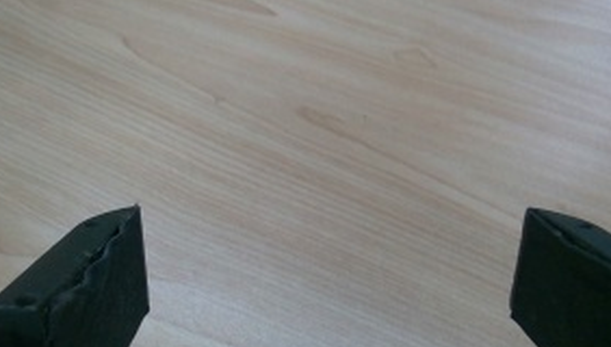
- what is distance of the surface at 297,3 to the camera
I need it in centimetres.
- Roughly 25.1 centimetres.
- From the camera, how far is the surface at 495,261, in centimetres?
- The depth is 18.1 centimetres.
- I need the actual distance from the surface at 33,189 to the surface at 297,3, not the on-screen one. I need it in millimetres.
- Around 157 millimetres.
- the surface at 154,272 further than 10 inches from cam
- No.
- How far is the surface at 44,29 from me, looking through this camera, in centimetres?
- That's 22.2 centimetres.
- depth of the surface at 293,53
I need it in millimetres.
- It's roughly 230 millimetres from the lens.
